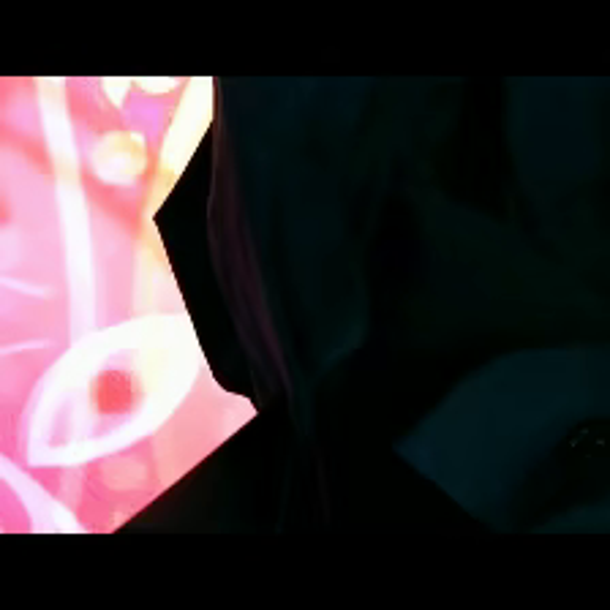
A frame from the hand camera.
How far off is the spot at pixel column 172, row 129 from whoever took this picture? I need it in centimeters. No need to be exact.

Approximately 25 cm.

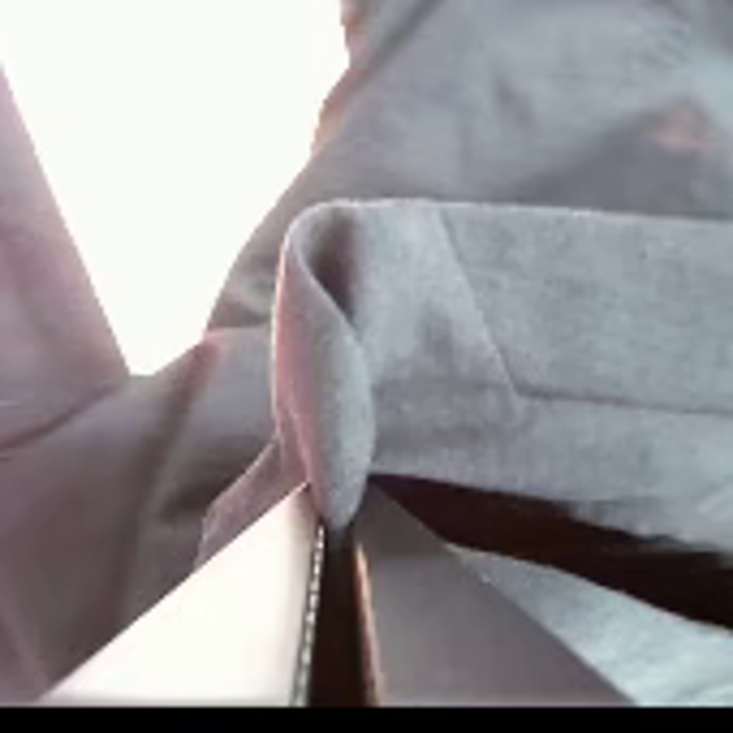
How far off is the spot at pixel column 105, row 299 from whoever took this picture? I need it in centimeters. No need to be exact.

Approximately 28 cm.

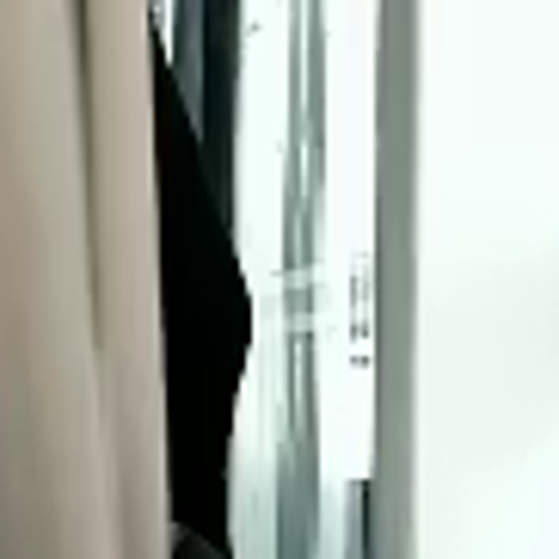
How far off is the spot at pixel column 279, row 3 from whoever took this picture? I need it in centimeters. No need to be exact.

Approximately 33 cm.

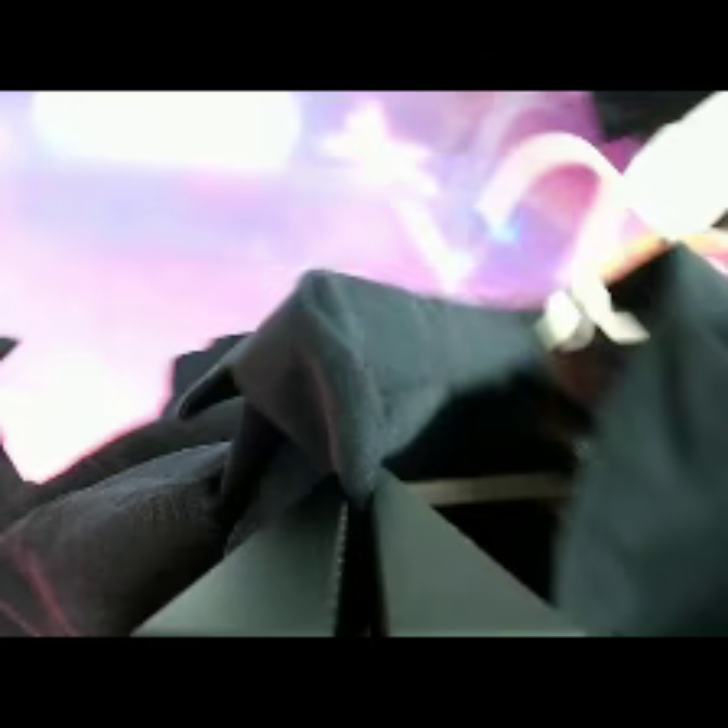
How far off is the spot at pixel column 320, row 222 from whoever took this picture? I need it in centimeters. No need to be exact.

Approximately 72 cm.

